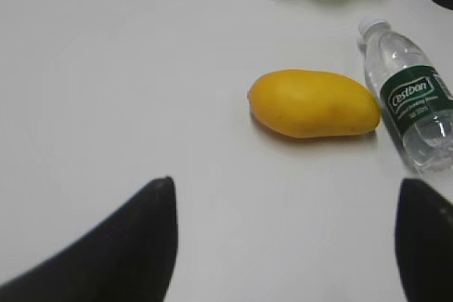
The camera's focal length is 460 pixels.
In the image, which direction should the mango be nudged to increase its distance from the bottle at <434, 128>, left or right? left
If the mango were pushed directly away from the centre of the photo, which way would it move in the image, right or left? right
